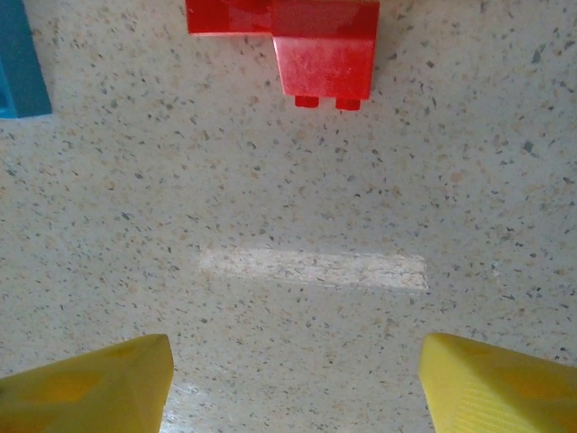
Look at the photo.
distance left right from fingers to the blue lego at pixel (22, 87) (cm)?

12.3 cm left

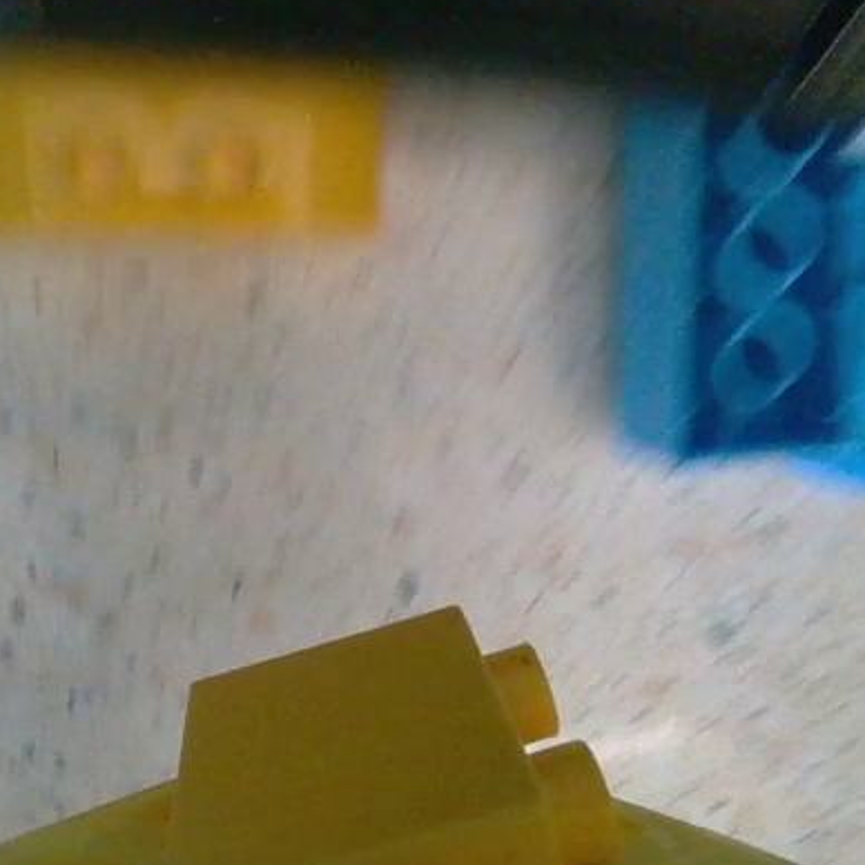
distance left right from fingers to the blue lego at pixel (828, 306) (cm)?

6.6 cm right

